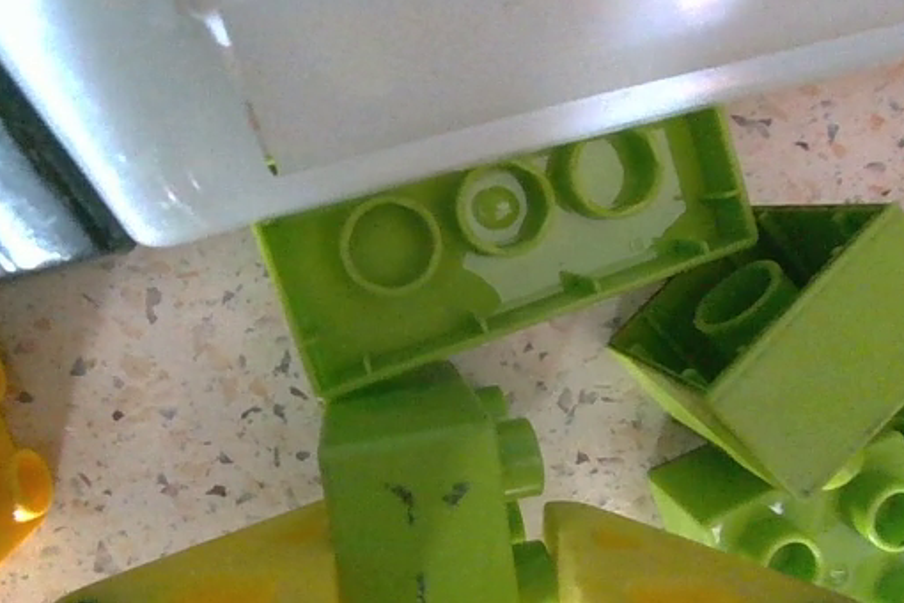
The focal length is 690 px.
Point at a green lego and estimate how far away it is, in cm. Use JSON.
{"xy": [399, 279], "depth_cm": 9.2}
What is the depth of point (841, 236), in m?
0.08
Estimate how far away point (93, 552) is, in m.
0.10
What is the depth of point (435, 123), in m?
0.07
